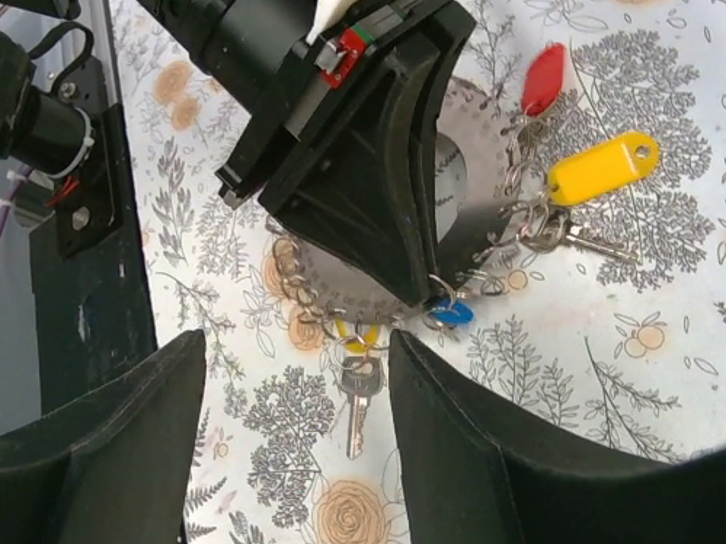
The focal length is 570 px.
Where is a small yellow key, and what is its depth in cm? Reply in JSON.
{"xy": [617, 162], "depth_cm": 26.1}
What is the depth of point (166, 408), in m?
0.107
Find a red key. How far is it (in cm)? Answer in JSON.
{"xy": [547, 70], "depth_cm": 27.7}
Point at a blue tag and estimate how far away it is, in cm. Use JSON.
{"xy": [453, 314], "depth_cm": 27.3}
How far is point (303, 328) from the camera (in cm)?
33.4
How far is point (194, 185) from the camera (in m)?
0.418
